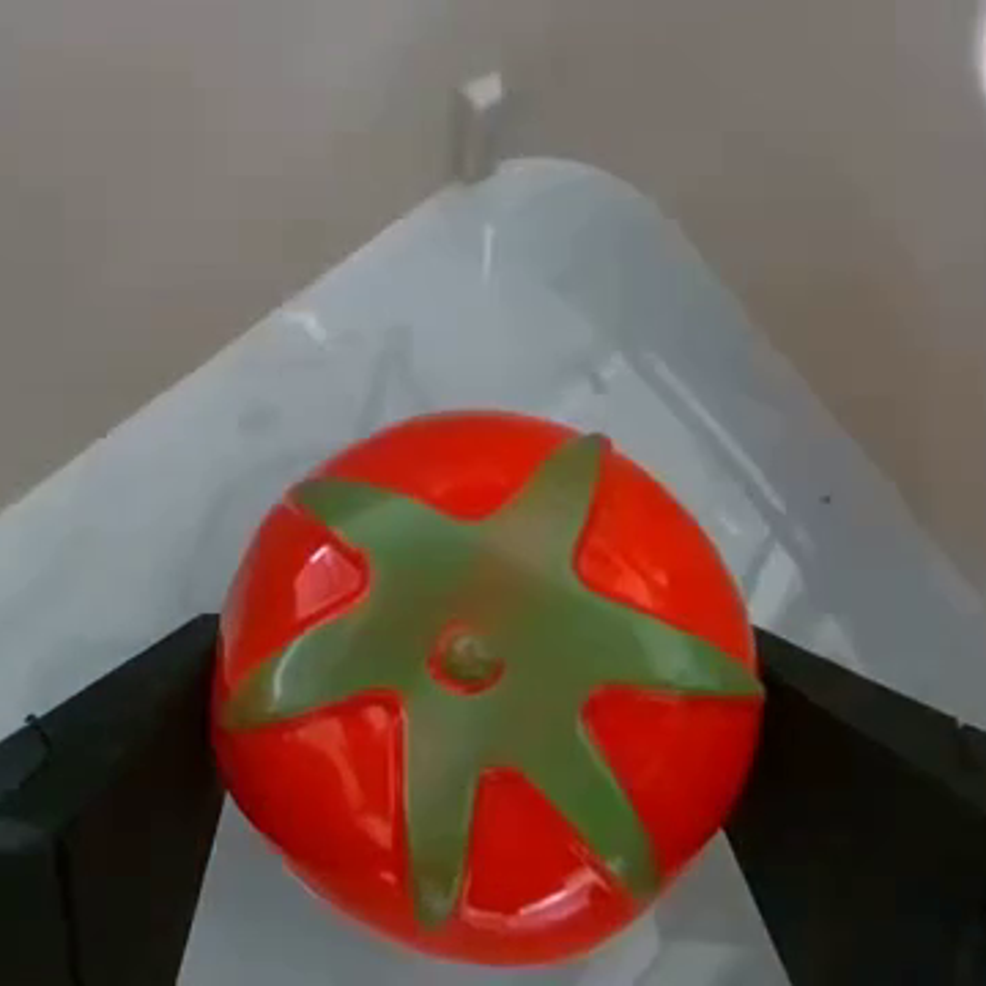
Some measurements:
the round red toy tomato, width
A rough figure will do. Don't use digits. Forty-three millimetres.
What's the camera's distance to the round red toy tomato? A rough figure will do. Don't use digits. Sixty-seven millimetres.
